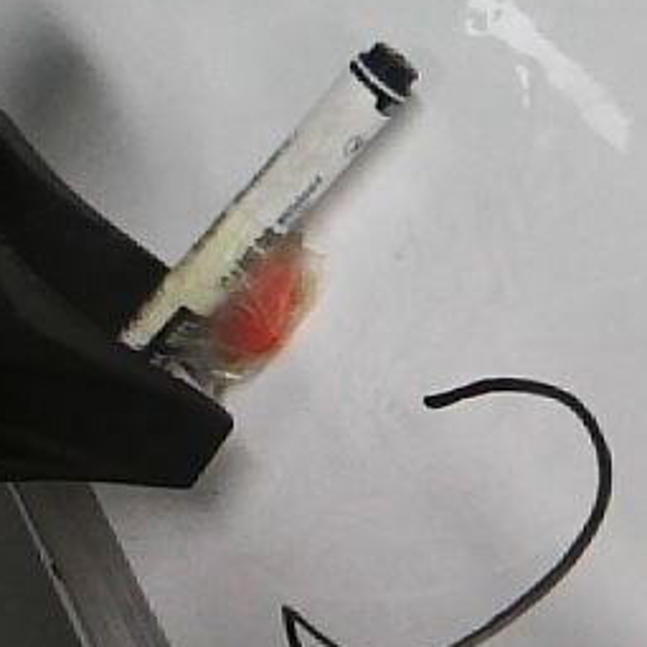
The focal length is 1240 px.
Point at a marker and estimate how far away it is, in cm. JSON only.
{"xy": [351, 112], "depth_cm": 28.9}
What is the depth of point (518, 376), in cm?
27.4
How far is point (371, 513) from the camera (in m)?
0.292
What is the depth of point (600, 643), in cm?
25.4
